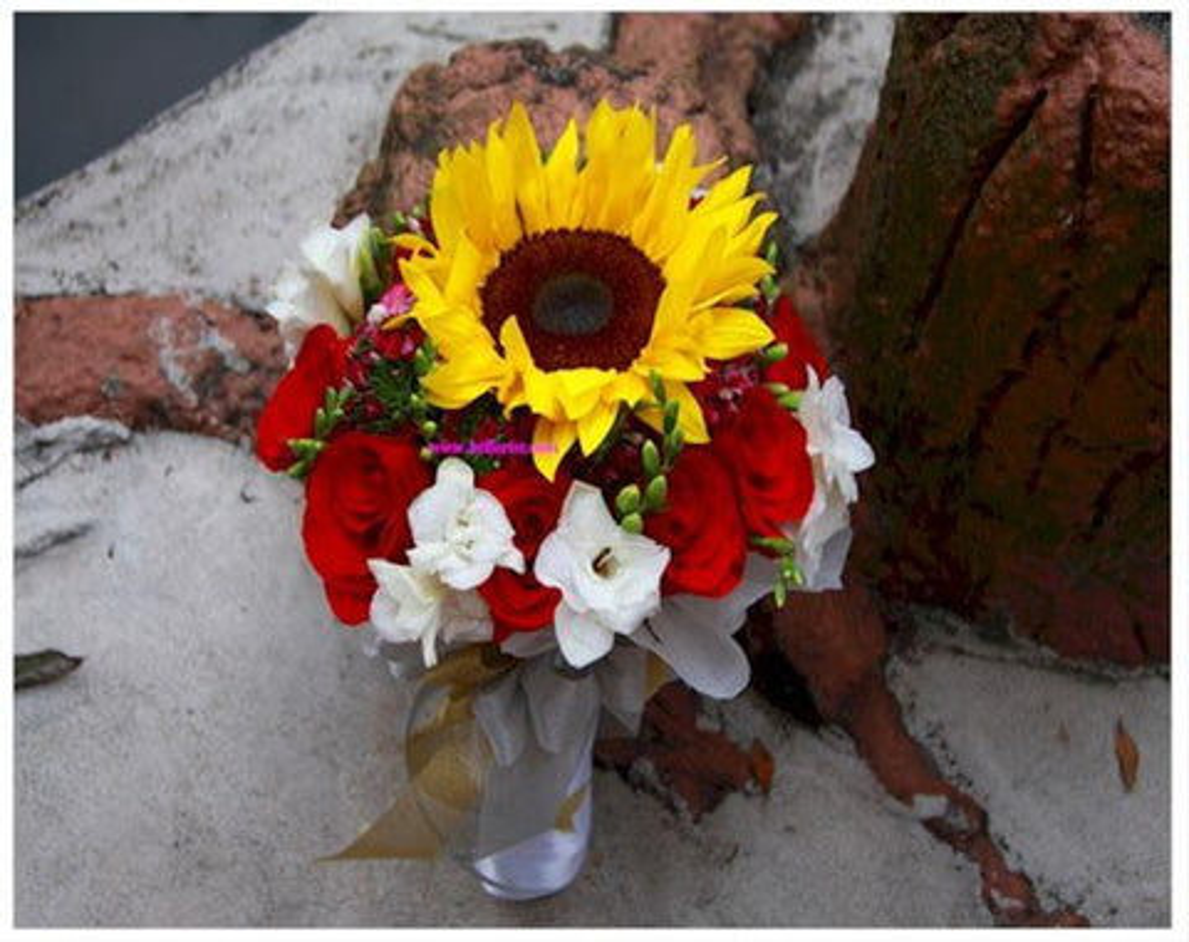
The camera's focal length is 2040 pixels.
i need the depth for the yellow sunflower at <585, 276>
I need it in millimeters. 689 millimeters
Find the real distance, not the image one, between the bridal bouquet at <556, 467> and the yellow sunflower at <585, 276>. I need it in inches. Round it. 3 inches
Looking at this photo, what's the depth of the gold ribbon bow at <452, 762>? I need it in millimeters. 795 millimeters
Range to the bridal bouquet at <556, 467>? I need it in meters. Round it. 0.66 meters
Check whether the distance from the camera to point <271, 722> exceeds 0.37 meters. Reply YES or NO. YES
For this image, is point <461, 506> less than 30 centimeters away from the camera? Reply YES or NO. NO
